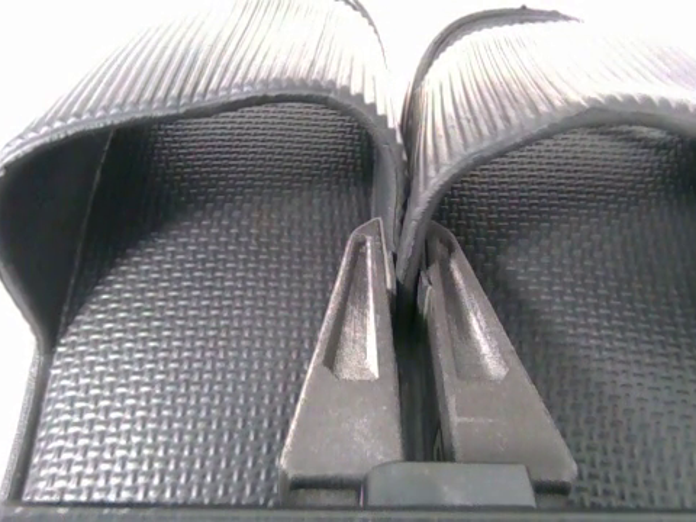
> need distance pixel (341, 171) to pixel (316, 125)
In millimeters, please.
Close to 15 mm.
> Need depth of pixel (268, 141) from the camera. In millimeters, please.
The depth is 134 mm.
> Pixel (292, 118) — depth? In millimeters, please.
133 mm, roughly.
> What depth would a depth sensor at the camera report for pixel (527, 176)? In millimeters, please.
Maybe 132 mm.
